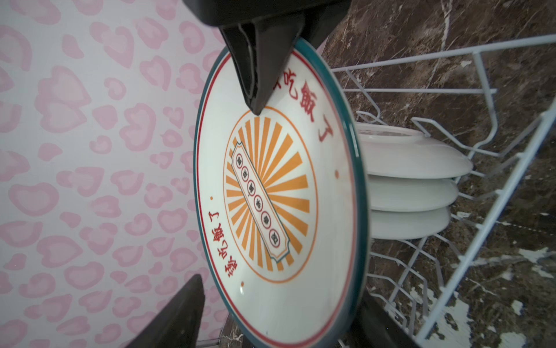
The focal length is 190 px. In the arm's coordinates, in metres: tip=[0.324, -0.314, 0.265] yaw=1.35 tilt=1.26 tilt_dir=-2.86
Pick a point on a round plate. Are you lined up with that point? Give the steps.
Round plate: pixel (279, 196)
Where the gripper would land if lowered vertically: (308, 286)
Gap right in the image ~ -0.008 m
Gap up in the image ~ 0.050 m
Image right, in the arm's axes = (cos(yaw), sin(yaw)) = (cos(1.35), sin(1.35)) = (0.219, 0.976)
Image up, in the arm's axes = (-sin(yaw), cos(yaw)) = (-0.976, 0.219)
Move = gap right * image right + gap up * image up = -0.008 * (0.219, 0.976) + 0.050 * (-0.976, 0.219) = (-0.051, 0.003) m
Target = tip + move = (0.324, -0.314) + (-0.051, 0.003) = (0.273, -0.311) m
Distance to move = sqrt((-0.051)**2 + 0.003**2) = 0.051 m
Lined up (within 0.02 m)? 0.051 >= 0.02, so no
